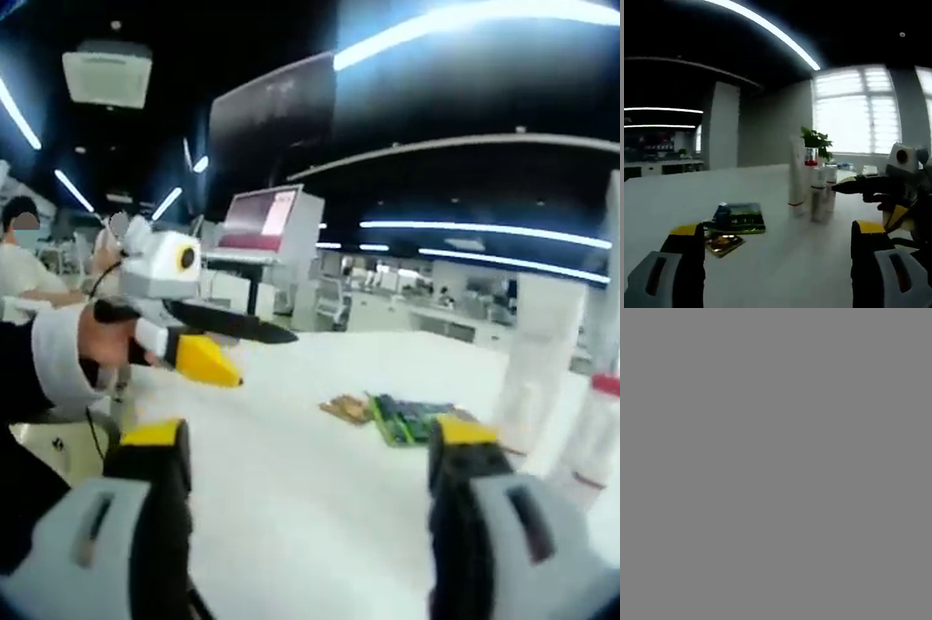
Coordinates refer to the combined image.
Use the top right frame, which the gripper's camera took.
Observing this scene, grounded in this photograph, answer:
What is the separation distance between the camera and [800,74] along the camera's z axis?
2.814 meters

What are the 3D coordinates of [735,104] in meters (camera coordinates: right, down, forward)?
(-1.007, -1.180, 2.997)

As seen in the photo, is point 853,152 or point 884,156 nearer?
point 884,156

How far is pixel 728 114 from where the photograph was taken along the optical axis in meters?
2.887

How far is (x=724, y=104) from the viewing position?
2796 mm

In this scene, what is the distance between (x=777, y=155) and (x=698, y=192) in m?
2.752

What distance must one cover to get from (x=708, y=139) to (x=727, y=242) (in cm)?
283.5

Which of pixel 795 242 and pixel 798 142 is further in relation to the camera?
pixel 798 142

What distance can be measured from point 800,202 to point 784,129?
2844 millimetres

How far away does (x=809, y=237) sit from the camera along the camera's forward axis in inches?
8.50

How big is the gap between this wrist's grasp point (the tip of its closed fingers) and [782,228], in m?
0.159

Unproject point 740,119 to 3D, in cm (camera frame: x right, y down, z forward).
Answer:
(-117.4, -111.0, 409.0)

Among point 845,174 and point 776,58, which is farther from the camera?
point 776,58

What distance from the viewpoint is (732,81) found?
288.8cm

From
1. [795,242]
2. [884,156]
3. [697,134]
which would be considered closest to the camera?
[795,242]

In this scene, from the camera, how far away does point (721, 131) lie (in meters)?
2.775

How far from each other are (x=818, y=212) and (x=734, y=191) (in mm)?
345

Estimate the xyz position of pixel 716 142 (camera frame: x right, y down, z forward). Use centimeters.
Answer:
(-130.9, -26.4, 267.8)

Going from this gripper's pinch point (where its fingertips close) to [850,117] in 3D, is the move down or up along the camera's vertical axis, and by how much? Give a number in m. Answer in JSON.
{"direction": "up", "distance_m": 0.748}

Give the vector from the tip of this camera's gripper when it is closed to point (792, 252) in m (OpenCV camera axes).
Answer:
(0.028, 0.097, 0.052)

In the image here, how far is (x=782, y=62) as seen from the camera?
253.0 cm

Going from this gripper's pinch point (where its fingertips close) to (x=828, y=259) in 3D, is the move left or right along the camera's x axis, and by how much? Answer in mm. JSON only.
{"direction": "right", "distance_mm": 81}

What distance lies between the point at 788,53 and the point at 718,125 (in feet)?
6.954

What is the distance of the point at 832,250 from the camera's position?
169mm

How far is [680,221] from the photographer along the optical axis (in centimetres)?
22.5

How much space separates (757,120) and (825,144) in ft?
9.177

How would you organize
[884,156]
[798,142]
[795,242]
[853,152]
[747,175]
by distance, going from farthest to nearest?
[853,152] > [884,156] > [747,175] > [798,142] > [795,242]
